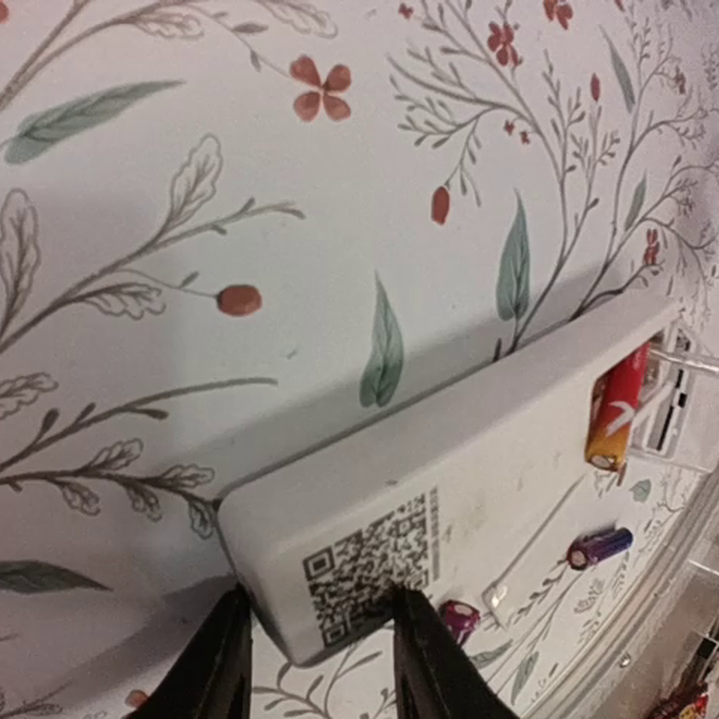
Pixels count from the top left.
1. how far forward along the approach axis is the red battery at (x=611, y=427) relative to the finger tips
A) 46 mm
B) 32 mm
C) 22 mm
B
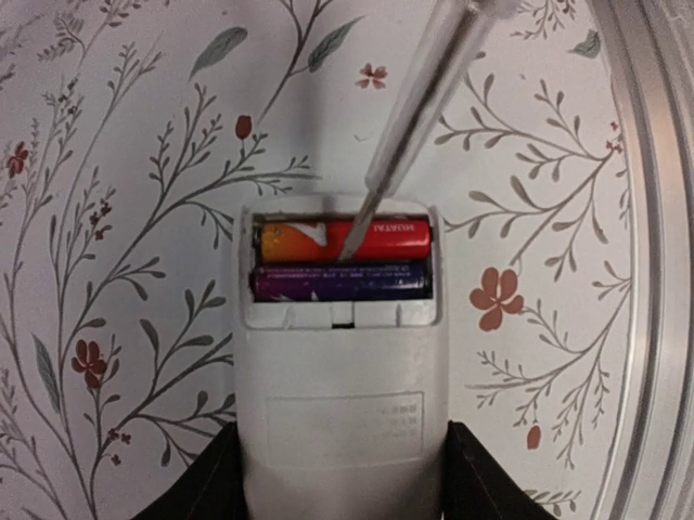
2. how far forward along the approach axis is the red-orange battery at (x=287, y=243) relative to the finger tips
20 mm.
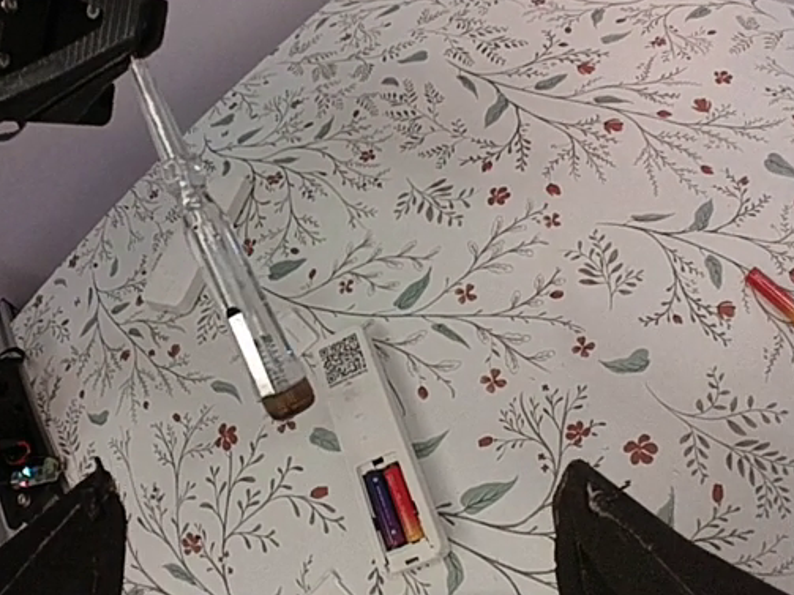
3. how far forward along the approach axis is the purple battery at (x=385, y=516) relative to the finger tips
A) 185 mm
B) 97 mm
B
